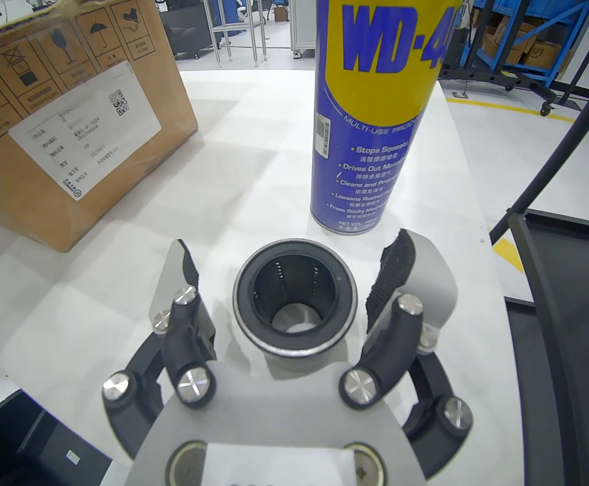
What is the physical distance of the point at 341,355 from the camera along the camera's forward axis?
0.447ft

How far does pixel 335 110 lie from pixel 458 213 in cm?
15.9

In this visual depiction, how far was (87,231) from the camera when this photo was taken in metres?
0.21

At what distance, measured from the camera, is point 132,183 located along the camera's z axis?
250 mm

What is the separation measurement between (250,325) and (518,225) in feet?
1.90

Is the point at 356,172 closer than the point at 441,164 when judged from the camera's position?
Yes

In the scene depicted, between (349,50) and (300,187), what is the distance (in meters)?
0.14

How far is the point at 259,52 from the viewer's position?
3.13 m

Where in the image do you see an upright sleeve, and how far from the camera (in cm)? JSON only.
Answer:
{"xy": [295, 300], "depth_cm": 15.4}

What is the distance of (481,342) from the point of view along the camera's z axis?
0.13 meters

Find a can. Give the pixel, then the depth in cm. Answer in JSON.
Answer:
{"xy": [368, 137], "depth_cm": 11.8}

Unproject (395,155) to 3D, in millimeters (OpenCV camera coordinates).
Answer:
(66, -49, 130)

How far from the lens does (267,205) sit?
22.0cm

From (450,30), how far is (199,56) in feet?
15.08

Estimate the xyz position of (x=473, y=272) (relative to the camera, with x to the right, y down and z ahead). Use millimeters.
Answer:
(143, 28, 160)

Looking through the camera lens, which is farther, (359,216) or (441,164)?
(441,164)

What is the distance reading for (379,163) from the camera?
13.1 cm

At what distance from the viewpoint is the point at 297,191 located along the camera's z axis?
0.23m

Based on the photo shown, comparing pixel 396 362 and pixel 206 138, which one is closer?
pixel 396 362
